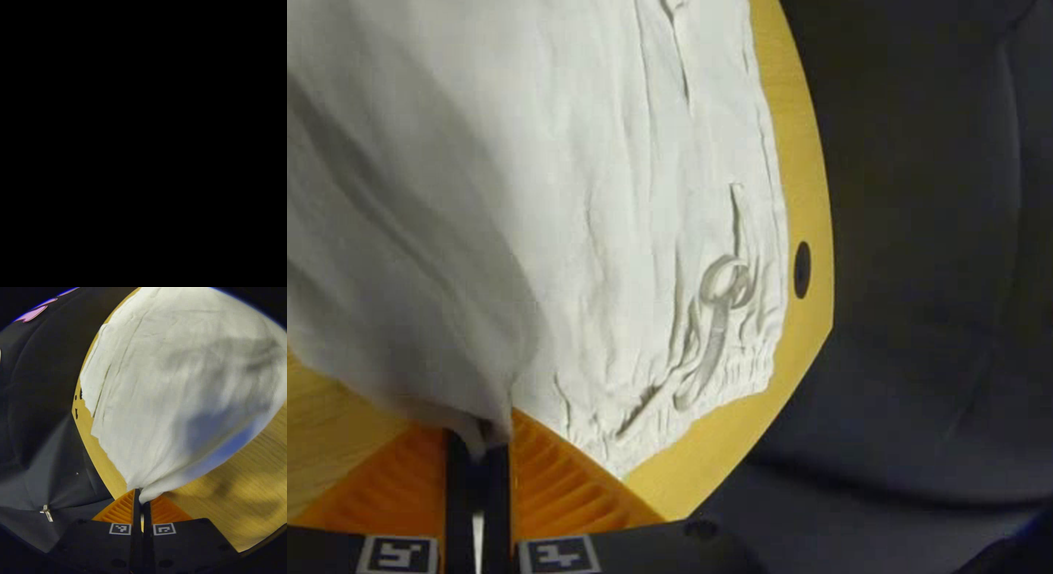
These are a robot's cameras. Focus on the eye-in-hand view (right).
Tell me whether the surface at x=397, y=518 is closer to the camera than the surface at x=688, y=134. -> Yes.
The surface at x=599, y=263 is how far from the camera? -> Around 173 millimetres.
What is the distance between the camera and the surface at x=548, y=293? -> Around 153 millimetres.
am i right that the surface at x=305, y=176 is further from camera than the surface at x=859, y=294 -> No.
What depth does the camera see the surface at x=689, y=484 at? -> Around 267 millimetres.
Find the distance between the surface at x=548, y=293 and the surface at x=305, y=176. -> Around 89 millimetres.
